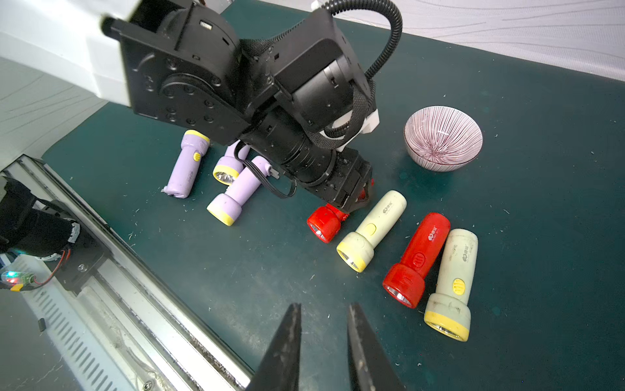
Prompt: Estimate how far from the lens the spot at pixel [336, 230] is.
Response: 326 millimeters

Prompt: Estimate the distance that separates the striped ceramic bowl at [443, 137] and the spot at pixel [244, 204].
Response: 365 millimeters

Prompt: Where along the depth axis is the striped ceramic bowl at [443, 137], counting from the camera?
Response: 385 millimeters

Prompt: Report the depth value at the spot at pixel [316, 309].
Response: 299 millimeters

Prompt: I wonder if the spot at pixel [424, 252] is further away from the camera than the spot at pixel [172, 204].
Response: no

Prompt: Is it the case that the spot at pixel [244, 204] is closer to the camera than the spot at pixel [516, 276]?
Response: no

